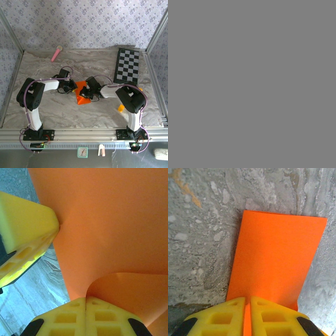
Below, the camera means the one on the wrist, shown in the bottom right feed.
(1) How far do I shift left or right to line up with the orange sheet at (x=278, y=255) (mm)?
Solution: It comes to 22 mm right.
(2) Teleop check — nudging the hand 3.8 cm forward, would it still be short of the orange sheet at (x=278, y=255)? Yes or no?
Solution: no
